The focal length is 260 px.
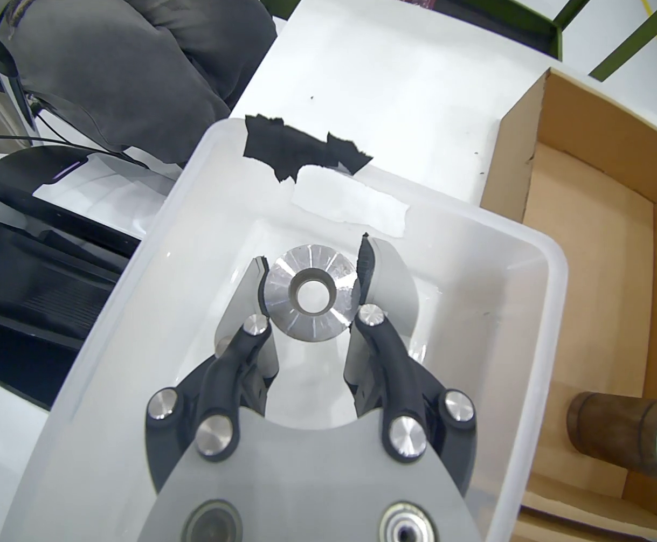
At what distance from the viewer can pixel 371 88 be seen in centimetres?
26.4

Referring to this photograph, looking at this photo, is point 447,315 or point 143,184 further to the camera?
point 143,184

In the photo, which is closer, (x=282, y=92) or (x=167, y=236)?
(x=167, y=236)

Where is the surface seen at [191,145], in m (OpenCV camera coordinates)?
(-0.227, -0.206, 0.404)

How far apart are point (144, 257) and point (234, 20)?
1.677 feet

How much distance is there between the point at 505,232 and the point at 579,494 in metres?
0.22

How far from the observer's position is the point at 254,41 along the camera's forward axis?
0.43 metres

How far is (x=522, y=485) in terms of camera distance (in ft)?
0.34

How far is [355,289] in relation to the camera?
0.11m

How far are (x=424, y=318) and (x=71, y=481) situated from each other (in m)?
0.24

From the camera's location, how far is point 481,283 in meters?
0.17

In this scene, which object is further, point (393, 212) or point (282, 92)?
point (282, 92)

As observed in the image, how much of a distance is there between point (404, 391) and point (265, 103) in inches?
11.21

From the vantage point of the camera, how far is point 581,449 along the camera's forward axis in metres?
0.19

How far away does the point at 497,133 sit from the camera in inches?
10.23

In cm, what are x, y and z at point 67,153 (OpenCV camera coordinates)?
(-52.8, -23.6, 46.6)

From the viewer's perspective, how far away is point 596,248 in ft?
0.78

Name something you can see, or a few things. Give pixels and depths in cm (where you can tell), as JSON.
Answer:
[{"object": "silver disc", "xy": [334, 309]}, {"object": "translucent white bin", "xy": [552, 265], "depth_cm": 12.6}]
